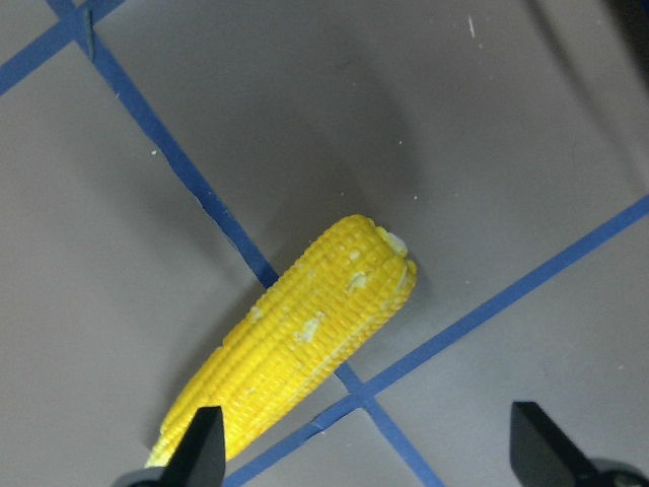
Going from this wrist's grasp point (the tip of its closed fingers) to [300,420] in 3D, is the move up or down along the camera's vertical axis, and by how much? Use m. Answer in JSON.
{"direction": "down", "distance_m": 0.046}

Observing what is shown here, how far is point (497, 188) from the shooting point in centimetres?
25.1

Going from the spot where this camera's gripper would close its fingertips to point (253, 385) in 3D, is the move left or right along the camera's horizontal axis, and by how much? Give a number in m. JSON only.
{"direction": "left", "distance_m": 0.048}

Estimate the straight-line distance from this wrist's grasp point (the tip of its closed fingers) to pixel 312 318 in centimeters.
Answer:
6.4

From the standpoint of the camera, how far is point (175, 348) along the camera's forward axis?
263 mm

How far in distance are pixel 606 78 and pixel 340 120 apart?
0.457ft

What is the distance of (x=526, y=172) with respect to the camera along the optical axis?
250 millimetres

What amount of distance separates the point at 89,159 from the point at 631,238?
29.3 centimetres

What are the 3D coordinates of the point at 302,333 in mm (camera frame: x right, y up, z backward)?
(-11, -41, -217)

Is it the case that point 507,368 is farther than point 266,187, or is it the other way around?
point 507,368

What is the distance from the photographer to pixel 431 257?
259 mm

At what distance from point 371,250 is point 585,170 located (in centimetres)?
13.1

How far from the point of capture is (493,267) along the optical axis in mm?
262

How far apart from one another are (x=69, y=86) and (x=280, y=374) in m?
0.17

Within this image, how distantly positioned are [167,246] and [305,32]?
12.9 cm

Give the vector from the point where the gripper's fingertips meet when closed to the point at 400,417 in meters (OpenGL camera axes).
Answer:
(0.031, -0.046, -0.122)

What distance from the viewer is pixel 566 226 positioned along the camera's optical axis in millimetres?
259

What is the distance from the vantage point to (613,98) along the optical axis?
9.61 inches

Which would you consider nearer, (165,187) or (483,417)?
(165,187)

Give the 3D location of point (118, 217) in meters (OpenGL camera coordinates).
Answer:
(-0.108, 0.014, -0.244)

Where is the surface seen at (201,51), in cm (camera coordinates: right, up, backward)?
(-6.1, 9.4, -22.8)

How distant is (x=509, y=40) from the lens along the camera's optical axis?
23.5 cm

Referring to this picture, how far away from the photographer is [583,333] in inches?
10.78
